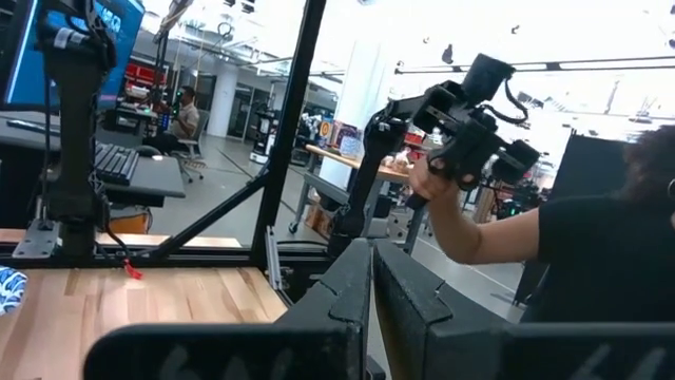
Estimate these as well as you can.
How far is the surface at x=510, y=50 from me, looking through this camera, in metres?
4.153 m

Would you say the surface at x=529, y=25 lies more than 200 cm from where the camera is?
yes

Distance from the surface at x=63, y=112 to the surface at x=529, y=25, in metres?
4.723 m

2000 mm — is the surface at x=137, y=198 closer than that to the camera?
yes

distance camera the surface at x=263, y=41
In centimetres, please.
506.8 cm

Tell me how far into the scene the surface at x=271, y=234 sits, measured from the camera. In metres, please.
0.816 m

